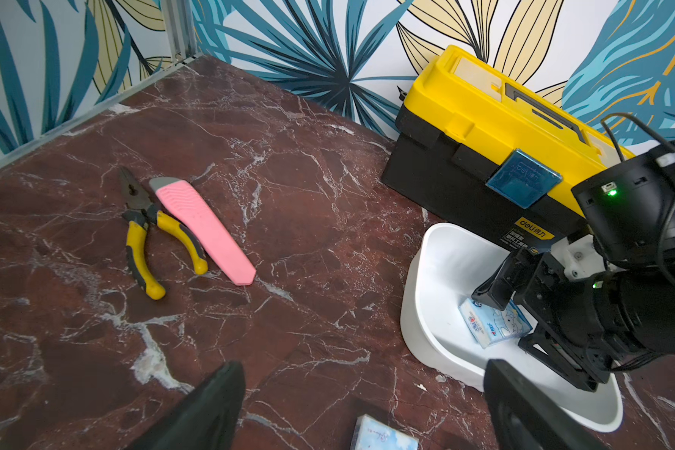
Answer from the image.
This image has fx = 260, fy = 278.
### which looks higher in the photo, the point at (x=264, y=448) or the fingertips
the fingertips

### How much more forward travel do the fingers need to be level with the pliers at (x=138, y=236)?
approx. 6.1 inches

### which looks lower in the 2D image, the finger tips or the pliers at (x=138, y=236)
the finger tips

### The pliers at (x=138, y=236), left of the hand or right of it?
left

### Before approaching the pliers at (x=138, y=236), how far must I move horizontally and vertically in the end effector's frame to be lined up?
left 8.6 inches, down 1.3 inches

